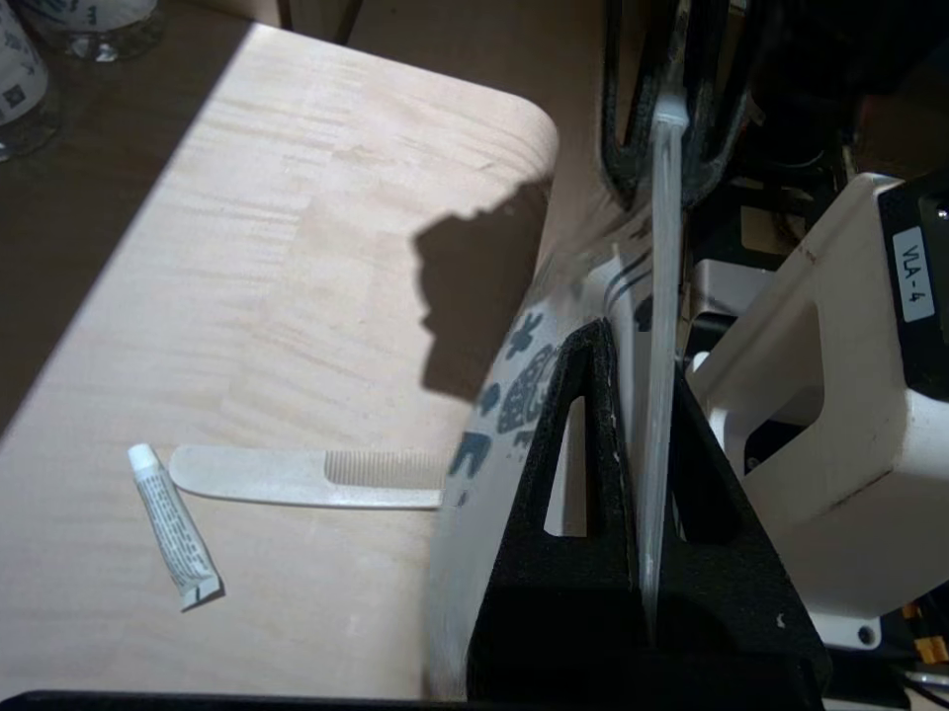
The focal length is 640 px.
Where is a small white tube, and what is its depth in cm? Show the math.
Pixel: (185, 554)
Endpoints: (146, 444), (203, 600)
Size in pixels = √((203 - 146)² + (600 - 444)²) = 166 px
True size ≈ 7.1 cm
Distance from the camera = focal length · true size / size in pixels = 640 · 7.1 / 166 = 27.4 cm
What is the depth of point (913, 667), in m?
0.401
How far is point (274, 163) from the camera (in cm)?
36.0
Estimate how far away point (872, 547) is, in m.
0.287
